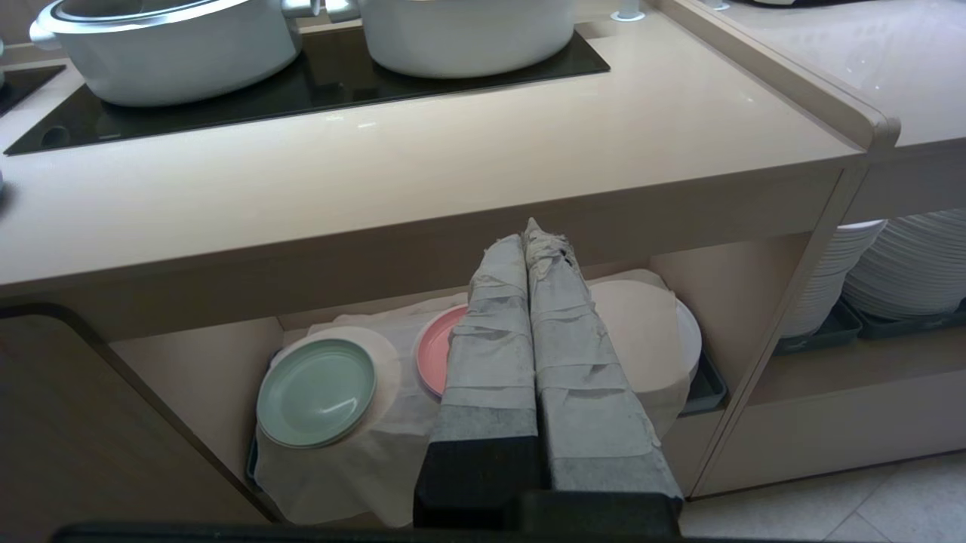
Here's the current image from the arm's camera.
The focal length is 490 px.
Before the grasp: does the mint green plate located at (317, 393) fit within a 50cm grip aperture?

yes

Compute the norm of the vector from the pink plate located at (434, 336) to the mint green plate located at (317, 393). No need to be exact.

approximately 21cm

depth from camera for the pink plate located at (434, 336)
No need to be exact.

approximately 84cm

